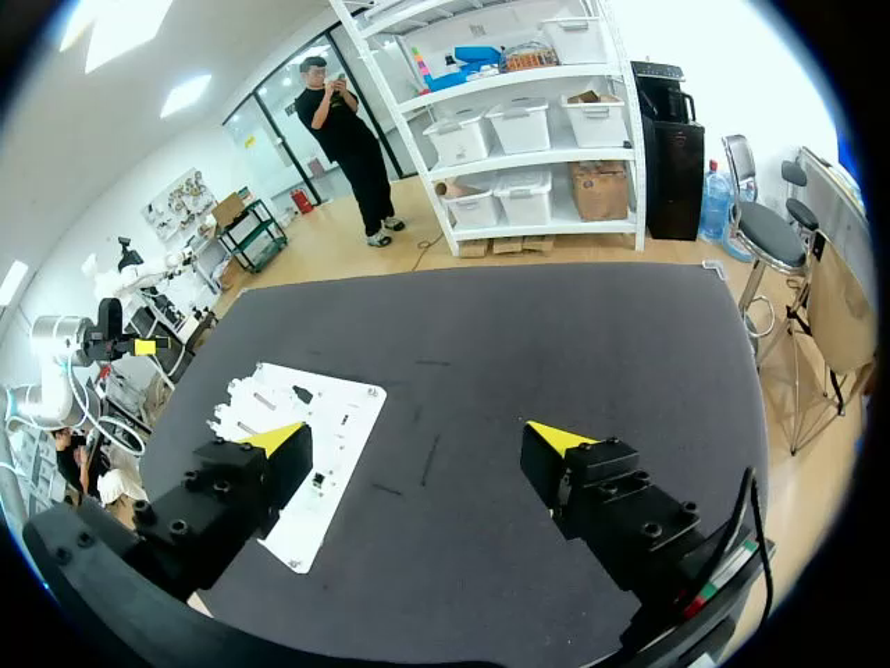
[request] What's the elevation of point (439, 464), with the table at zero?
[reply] ~0.000 m
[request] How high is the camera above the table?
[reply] ~0.279 m
